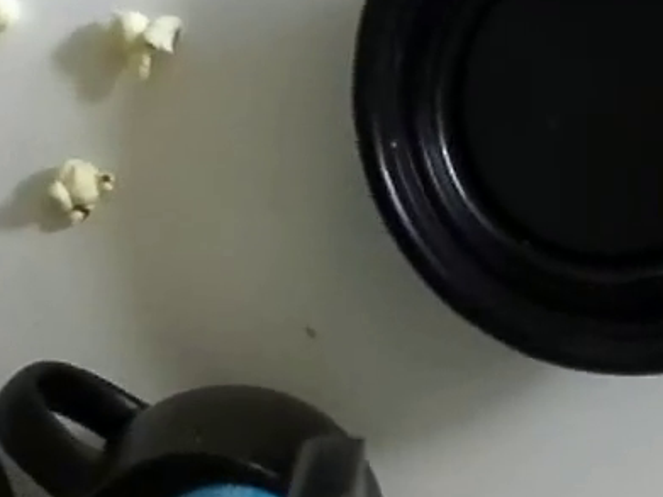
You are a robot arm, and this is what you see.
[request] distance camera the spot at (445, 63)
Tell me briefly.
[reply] 44cm or so.
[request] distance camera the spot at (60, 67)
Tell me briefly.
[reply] 46cm or so.
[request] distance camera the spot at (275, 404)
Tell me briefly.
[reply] 40cm or so.
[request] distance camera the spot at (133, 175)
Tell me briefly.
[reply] 46cm or so.
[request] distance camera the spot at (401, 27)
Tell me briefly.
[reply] 41cm or so.
